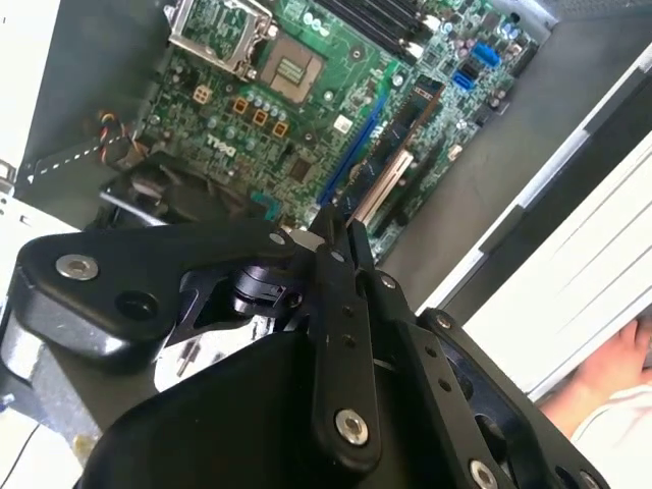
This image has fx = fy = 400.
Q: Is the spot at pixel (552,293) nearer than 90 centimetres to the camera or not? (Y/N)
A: Y
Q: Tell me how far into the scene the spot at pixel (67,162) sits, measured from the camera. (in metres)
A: 0.260 metres
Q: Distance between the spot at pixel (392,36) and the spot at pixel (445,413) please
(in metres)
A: 0.302 metres
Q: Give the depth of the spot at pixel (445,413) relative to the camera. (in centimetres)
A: 7.2 centimetres
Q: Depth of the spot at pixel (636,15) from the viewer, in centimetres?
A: 23.3 centimetres
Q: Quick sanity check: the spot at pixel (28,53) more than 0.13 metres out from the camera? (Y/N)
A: Y
